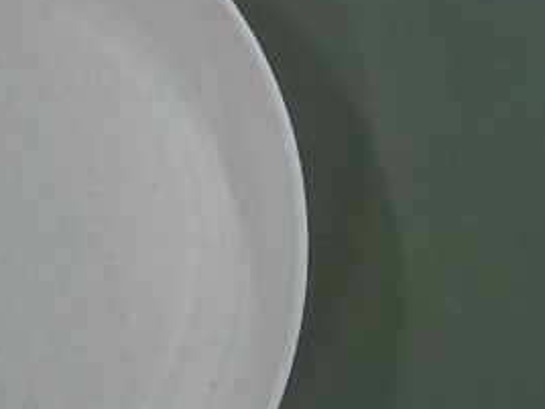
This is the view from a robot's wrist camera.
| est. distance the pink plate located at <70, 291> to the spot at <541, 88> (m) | 0.147 |
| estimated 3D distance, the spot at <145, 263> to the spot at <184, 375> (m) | 0.032 |
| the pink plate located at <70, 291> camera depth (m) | 0.263 |
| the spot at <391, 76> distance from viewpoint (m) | 0.276 |
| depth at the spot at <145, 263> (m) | 0.263 |
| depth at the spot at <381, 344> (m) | 0.267 |
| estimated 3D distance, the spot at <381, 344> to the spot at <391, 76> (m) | 0.077 |
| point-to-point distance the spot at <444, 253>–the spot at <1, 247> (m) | 0.125 |
